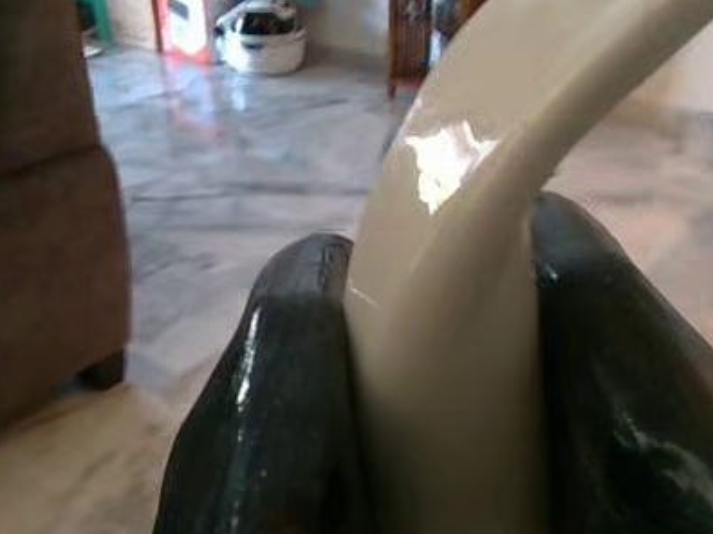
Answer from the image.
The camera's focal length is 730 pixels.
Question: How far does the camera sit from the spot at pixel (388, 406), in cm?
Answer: approx. 6.6 centimetres

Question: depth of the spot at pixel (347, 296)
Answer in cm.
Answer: approx. 7.2 centimetres

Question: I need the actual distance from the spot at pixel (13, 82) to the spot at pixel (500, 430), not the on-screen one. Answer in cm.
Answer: approx. 93.7 centimetres

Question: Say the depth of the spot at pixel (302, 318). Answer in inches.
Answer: approx. 2.8 inches

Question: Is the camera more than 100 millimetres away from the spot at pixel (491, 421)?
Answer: no

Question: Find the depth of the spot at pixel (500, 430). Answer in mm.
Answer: approx. 66 millimetres

